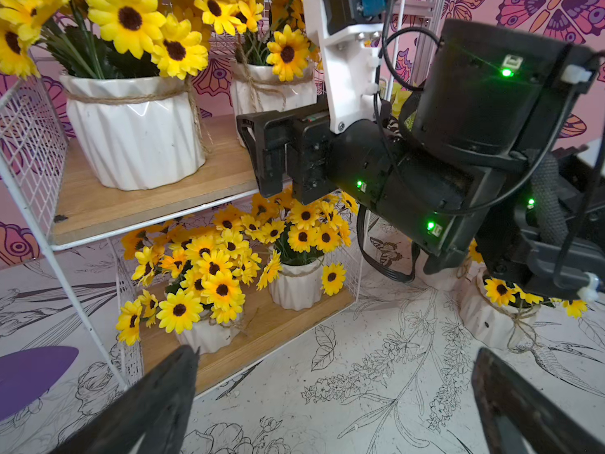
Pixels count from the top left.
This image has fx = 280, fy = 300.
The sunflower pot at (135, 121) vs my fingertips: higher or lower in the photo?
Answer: The sunflower pot at (135, 121) is higher in the photo.
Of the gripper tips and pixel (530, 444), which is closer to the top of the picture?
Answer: The gripper tips are nearer the top of the picture than pixel (530, 444).
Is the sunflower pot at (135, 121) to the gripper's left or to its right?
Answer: I'd say left.
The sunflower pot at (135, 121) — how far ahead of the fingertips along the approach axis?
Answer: Roughly 5.7 inches ahead of the tips.
